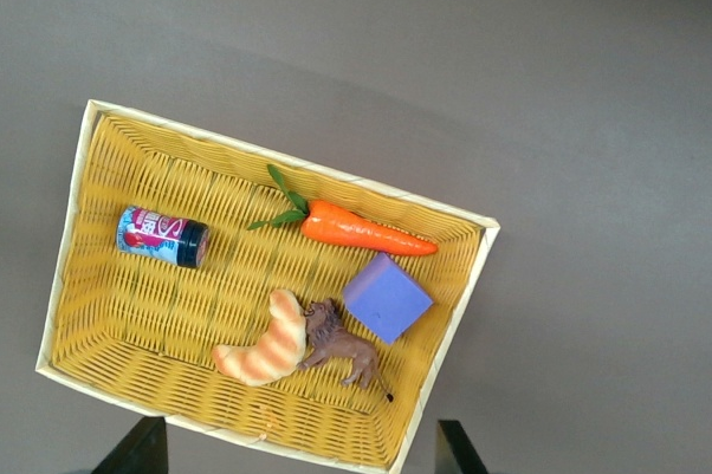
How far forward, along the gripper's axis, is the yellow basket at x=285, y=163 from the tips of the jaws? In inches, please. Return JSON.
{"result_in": 10.4}
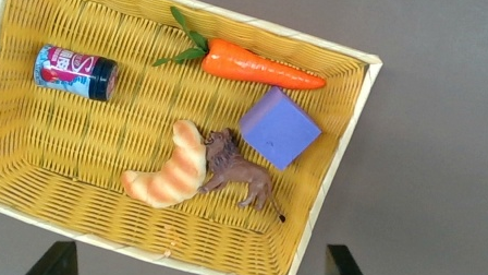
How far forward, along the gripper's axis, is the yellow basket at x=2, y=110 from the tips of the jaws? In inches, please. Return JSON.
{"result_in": 12.2}
